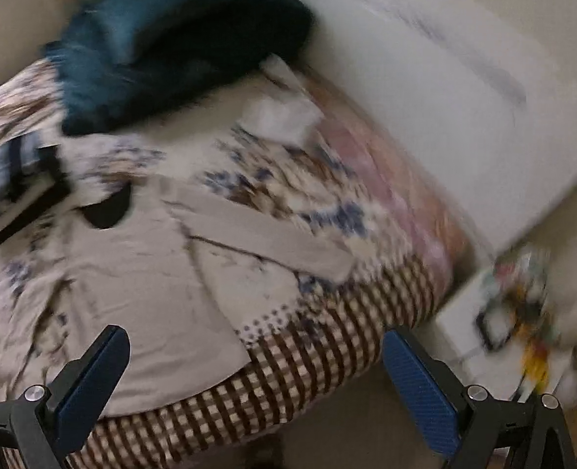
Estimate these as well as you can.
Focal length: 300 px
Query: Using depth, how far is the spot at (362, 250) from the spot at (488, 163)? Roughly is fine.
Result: Close to 0.46 m.
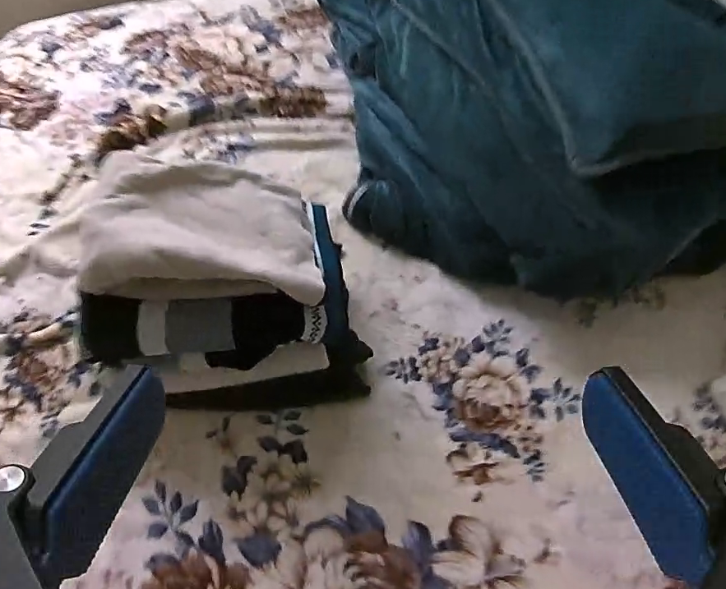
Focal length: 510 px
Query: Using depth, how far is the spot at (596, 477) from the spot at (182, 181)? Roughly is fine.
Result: Close to 0.64 m.
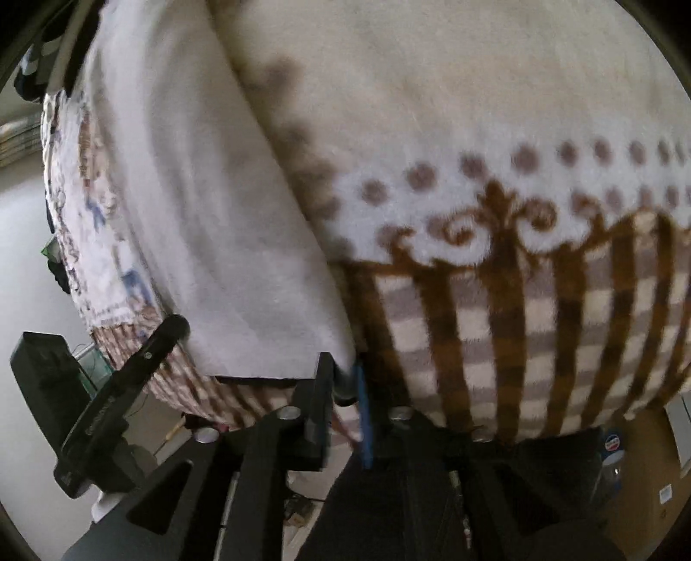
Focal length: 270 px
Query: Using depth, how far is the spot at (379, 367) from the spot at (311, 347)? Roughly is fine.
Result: Close to 0.04 m.
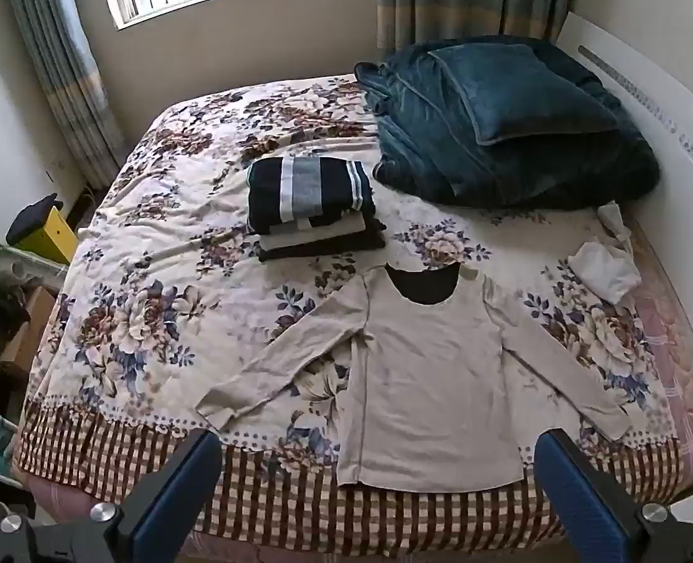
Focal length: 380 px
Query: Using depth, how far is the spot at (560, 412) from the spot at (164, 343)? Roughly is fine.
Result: Close to 0.32 m.
